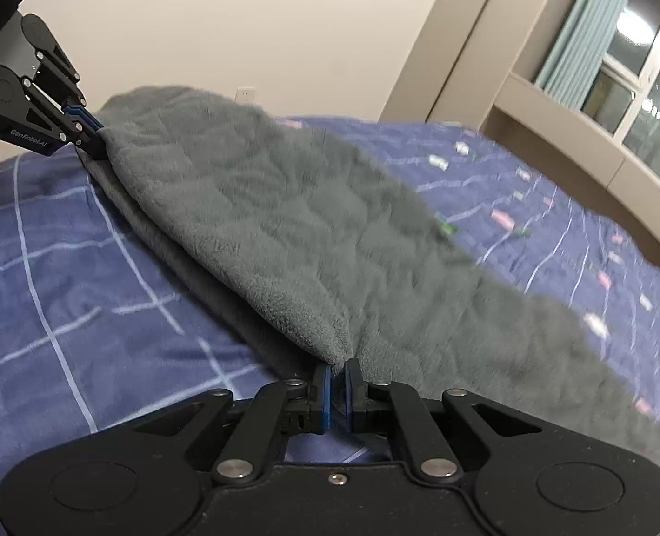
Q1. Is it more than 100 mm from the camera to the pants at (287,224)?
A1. yes

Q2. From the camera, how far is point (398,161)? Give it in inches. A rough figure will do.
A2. about 20 in

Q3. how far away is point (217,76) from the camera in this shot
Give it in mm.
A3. about 1057 mm

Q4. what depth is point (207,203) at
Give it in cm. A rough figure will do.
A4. about 22 cm

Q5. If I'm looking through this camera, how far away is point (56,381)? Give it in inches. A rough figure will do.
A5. about 5 in

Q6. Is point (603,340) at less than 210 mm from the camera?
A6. no

